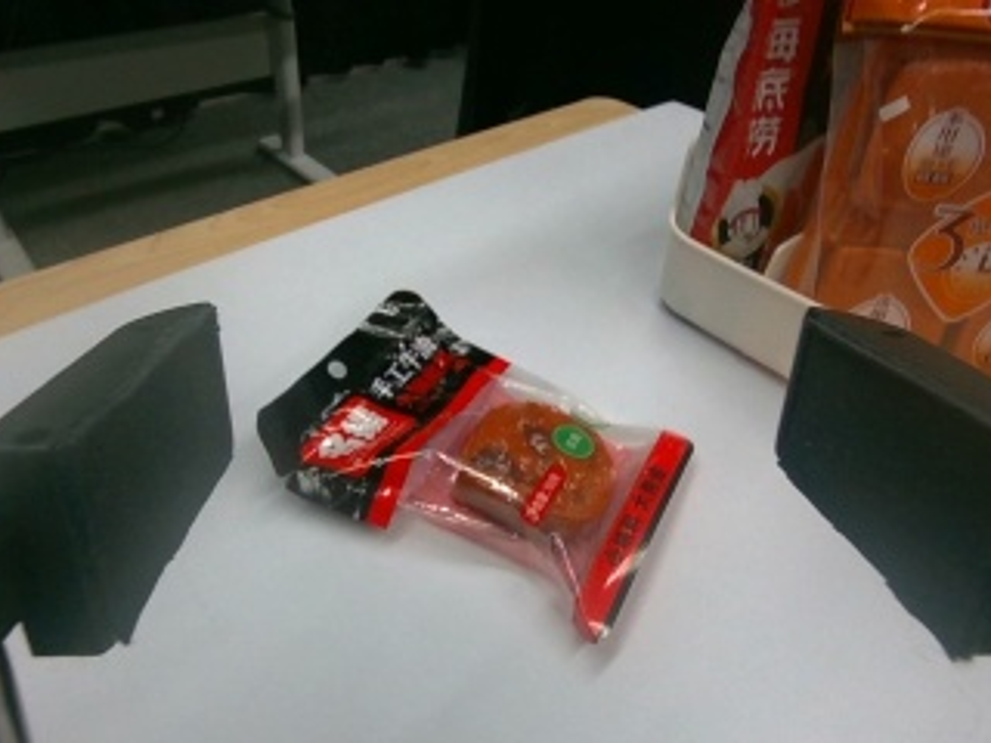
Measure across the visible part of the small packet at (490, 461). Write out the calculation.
Real size ≈ 15.2 cm
Endpoints: (311, 372), (649, 541)
Apparent size = sqrt((649 - 311)^2 + (541 - 372)^2) = 378 px
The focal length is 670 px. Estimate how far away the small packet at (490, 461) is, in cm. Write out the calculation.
Depth = focal length * real size / apparent size = 670 * 15.2 / 378 = 26.9 cm
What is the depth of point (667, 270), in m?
0.357
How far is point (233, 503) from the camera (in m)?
0.257
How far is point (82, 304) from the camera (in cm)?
34.9
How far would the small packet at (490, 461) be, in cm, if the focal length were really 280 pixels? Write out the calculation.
Depth = focal length * real size / apparent size = 280 * 15.2 / 378 = 11.3 cm
